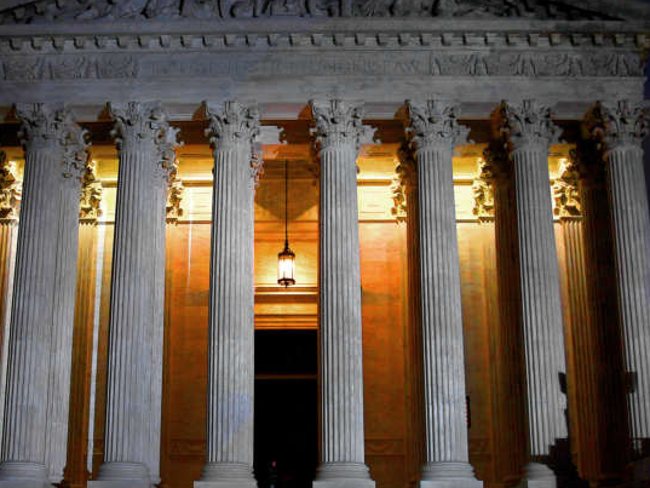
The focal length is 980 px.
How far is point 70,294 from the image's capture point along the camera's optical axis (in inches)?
1160

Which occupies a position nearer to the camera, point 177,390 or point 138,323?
point 138,323

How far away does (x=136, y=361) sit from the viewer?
2736cm

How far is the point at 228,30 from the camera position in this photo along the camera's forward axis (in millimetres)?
29928

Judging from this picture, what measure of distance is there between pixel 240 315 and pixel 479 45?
36.2 feet

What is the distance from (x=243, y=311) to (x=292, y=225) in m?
9.88

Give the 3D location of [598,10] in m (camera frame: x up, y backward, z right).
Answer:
(7.05, -30.29, 8.27)

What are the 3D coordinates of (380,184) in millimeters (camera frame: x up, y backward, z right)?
(2190, -36583, 2059)

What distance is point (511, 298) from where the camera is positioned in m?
29.9

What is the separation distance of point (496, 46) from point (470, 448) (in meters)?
13.4

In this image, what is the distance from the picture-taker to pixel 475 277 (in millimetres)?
35972

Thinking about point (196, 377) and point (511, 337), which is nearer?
point (511, 337)

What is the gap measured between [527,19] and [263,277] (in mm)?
13293

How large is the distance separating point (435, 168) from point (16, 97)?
1292 centimetres

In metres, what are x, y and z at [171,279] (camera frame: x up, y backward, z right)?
(-1.29, -35.74, -5.64)

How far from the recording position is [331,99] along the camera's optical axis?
97.5 ft

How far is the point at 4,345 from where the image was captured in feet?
102

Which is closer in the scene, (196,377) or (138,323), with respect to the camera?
(138,323)

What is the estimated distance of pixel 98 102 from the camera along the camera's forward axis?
29873 mm

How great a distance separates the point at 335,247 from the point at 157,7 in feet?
30.7

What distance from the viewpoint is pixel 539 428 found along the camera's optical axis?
2699 centimetres
